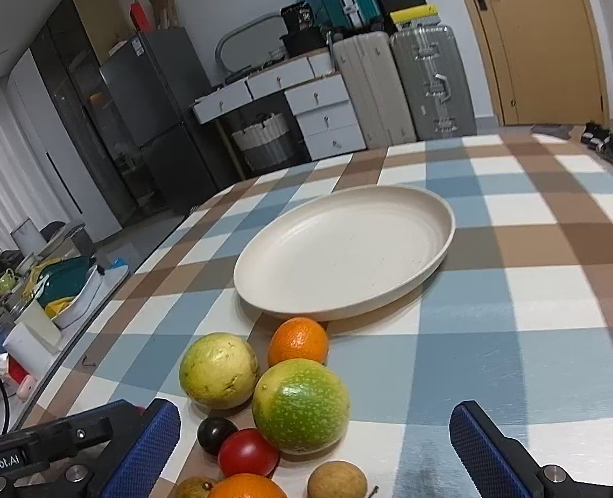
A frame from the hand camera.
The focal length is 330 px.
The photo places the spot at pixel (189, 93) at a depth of 2058 mm.
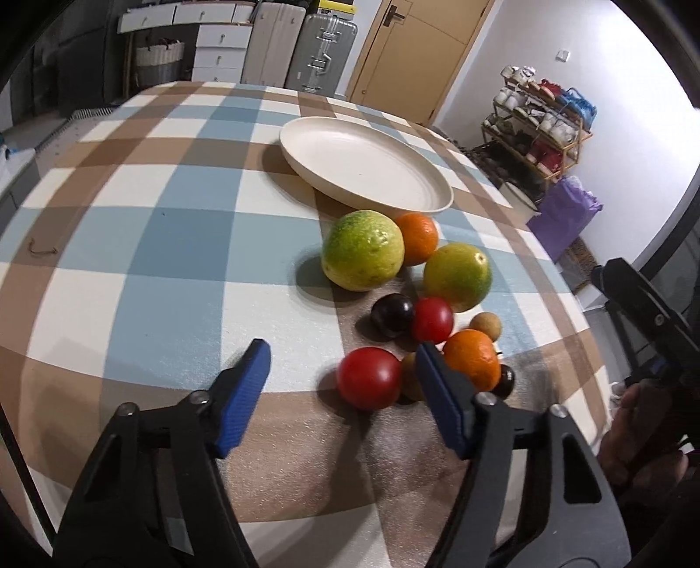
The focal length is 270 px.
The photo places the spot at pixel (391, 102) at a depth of 2086 mm.
